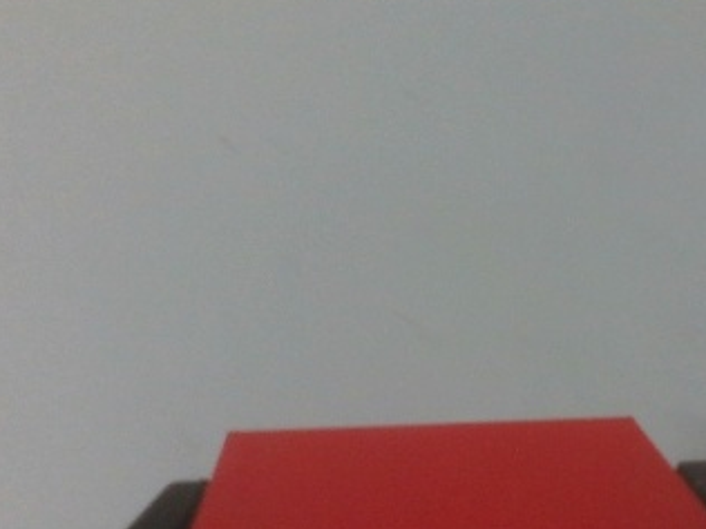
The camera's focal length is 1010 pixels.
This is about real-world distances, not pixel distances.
[request] Could you work out the distance between point (132, 280) and point (280, 139)?
[reply] About 53mm
[request] Straight-line distance, point (36, 152) to point (246, 25)?
[reply] About 63mm
[request] How far away from the viewer does point (132, 280) sit?
[reply] About 269mm
[request] Camera-to-point (246, 25) range?
[reply] About 268mm
[request] what is distance between point (242, 195) and point (121, 12)
[reply] About 56mm
[request] Please tell me the depth of point (121, 12) as seen from the camera.
[reply] About 269mm
[request] How far away from the viewer does point (242, 195) sit?
[reply] About 268mm
